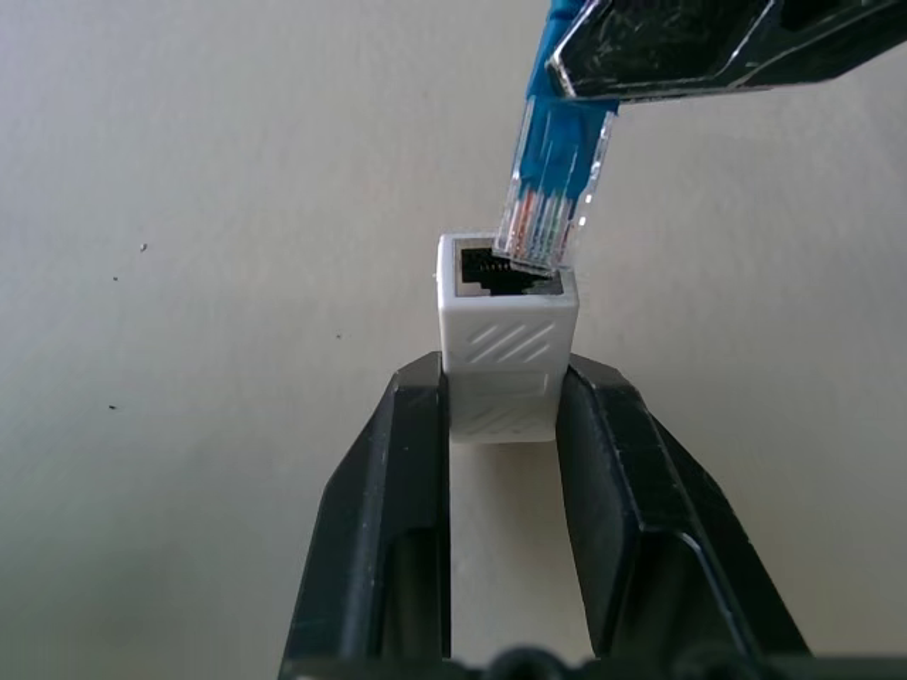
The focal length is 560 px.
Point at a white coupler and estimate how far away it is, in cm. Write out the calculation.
Location: (503, 347)
Edges: (441, 338), (571, 338)
Apparent span = 571 - 441 = 130 px
True span: about 2.0 cm
Distance from the camera = focal length * true span / apparent span = 560 * 2.0 / 130 = 8.6 cm
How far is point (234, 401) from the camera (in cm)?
11.4
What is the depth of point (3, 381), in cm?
11.6
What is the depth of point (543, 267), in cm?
8.2
